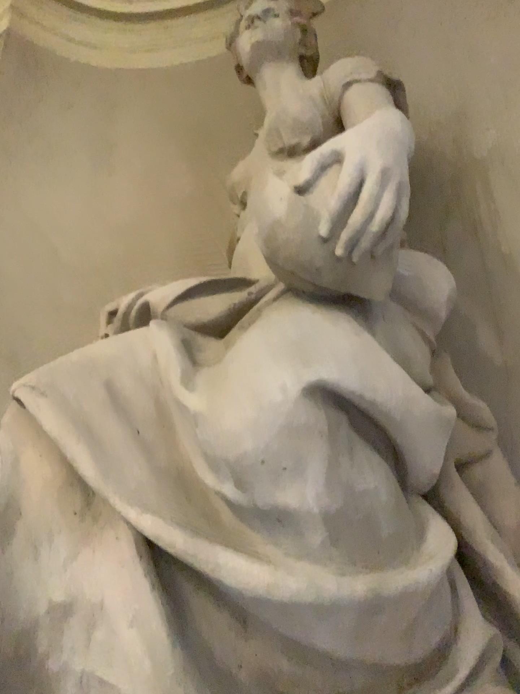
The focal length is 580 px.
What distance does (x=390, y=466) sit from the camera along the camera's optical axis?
4.41ft

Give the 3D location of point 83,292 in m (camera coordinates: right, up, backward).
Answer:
(-0.92, 0.27, -3.02)

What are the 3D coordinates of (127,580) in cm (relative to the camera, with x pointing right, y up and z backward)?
(-27, -48, -118)

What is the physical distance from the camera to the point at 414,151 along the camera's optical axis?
253 cm

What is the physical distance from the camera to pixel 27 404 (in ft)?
4.24

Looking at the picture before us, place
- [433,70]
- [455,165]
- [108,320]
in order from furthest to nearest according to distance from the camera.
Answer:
[433,70], [455,165], [108,320]

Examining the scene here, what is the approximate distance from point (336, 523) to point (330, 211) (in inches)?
24.6

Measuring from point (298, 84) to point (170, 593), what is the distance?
189cm

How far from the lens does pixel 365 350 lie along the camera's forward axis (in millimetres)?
1271

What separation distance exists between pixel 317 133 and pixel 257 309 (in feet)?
3.02

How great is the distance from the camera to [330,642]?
1153mm

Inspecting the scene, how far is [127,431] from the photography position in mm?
1301

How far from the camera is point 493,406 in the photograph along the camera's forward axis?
2006 millimetres

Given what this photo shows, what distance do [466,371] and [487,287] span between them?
0.32 m

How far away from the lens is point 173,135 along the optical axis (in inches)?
136

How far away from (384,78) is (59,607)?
1.97 m

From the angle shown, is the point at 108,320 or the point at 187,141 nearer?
the point at 108,320

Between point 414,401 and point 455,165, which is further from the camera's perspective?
point 455,165

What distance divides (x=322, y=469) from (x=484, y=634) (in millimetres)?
615

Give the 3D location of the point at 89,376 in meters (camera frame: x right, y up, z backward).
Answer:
(-0.40, -0.07, -1.36)

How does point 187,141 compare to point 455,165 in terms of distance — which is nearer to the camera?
point 455,165

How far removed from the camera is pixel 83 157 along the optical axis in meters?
3.36

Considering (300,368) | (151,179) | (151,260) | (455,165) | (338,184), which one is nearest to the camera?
(300,368)
